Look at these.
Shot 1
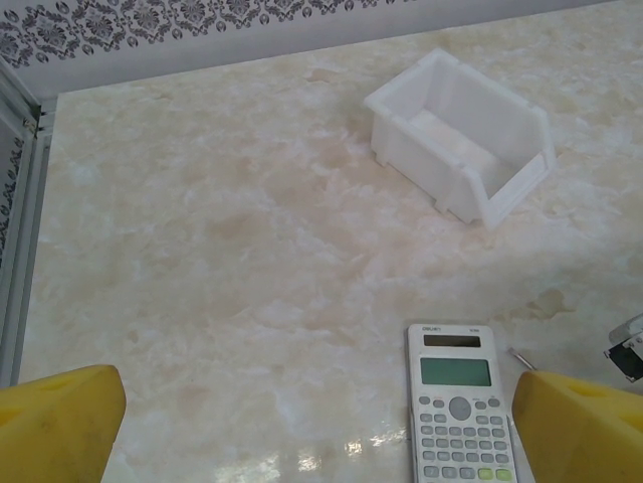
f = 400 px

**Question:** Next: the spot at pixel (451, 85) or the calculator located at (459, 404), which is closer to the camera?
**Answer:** calculator located at (459, 404)

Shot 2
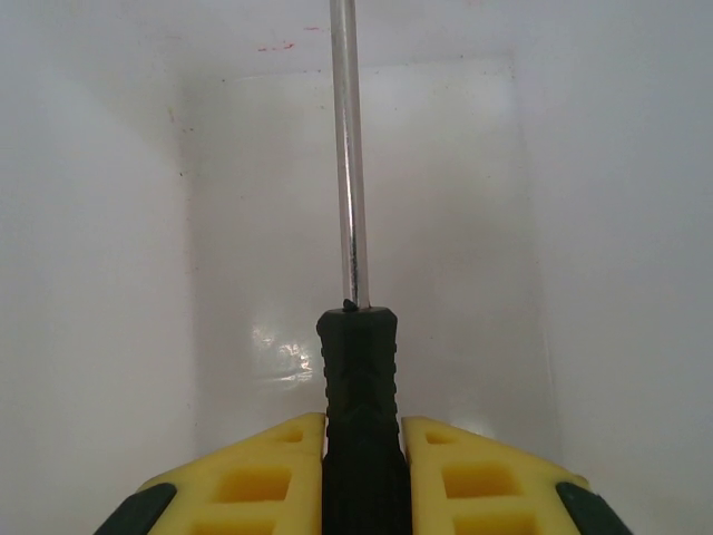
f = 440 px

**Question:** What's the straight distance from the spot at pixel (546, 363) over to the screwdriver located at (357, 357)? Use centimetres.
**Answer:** 6.5

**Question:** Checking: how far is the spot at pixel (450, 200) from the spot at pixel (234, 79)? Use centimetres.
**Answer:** 7.2

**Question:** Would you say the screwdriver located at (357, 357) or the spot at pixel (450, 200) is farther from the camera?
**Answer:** spot at pixel (450, 200)

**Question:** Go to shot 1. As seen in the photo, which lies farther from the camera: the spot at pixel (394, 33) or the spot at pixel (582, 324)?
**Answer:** spot at pixel (394, 33)

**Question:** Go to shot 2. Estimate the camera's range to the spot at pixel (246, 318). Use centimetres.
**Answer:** 12.4

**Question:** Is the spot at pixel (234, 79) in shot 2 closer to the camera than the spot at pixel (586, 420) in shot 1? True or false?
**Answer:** False

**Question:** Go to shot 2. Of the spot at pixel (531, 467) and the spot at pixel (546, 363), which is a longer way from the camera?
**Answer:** spot at pixel (546, 363)

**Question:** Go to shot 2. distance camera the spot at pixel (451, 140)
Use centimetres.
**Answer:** 12.8

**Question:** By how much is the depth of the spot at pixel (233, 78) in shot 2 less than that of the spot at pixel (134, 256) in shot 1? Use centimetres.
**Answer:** 29.9

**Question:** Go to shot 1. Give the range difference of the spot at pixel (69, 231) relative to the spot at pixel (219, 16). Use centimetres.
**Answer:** -7.9

